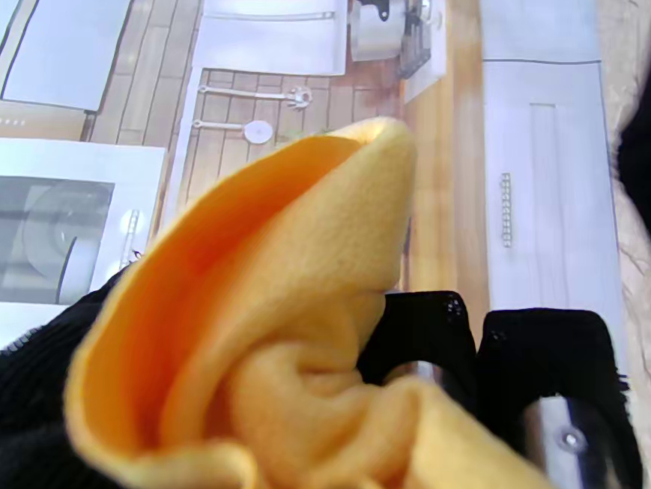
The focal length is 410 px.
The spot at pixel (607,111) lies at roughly 40.4 centimeters from the camera.
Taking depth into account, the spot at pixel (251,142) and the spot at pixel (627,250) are 38.5 centimeters apart.
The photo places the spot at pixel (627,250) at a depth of 35.7 centimeters.
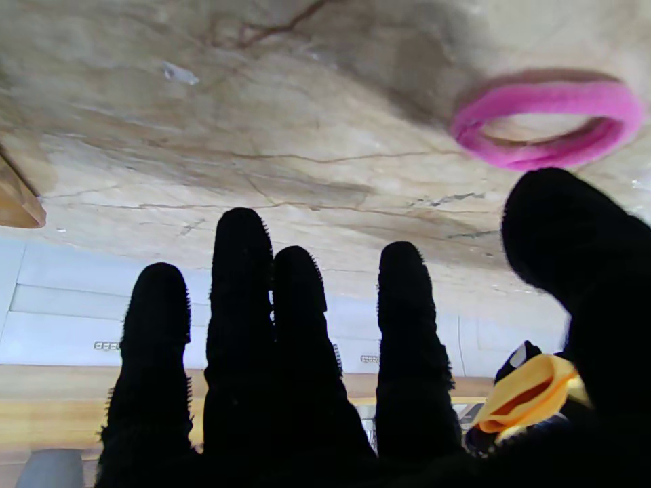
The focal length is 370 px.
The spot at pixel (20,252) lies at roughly 36.2 centimeters from the camera.
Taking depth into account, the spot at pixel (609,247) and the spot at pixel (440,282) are 29.3 centimeters apart.
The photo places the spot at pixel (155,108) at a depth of 11.4 centimeters.
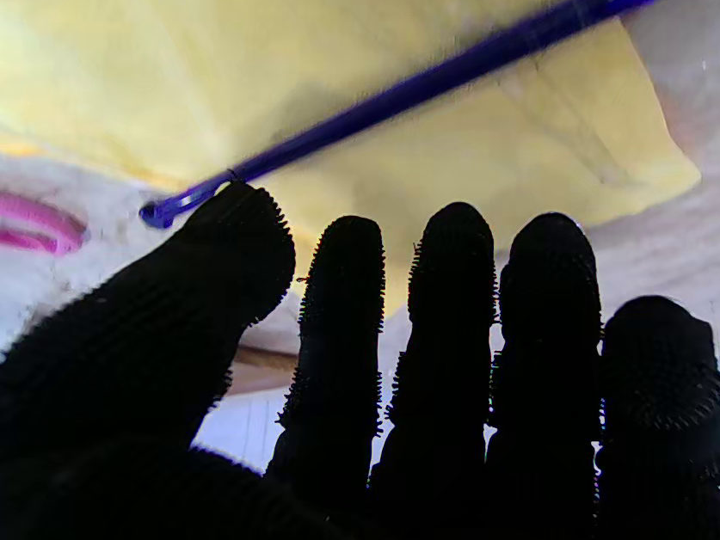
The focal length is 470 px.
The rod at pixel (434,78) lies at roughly 10.0 centimeters from the camera.
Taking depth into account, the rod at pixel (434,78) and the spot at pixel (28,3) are 7.8 centimeters apart.
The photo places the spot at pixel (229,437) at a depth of 85.1 centimeters.
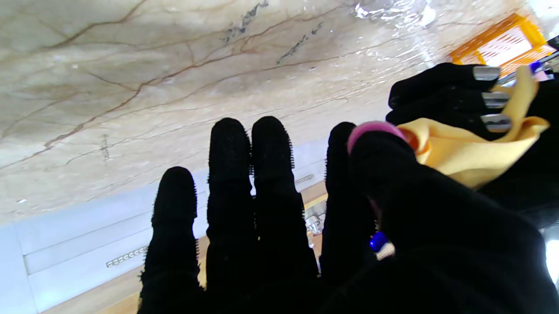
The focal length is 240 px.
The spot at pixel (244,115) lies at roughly 26.6 centimeters from the camera.
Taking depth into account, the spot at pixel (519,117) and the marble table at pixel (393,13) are 12.0 centimeters apart.
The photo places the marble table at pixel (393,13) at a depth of 18.6 centimeters.
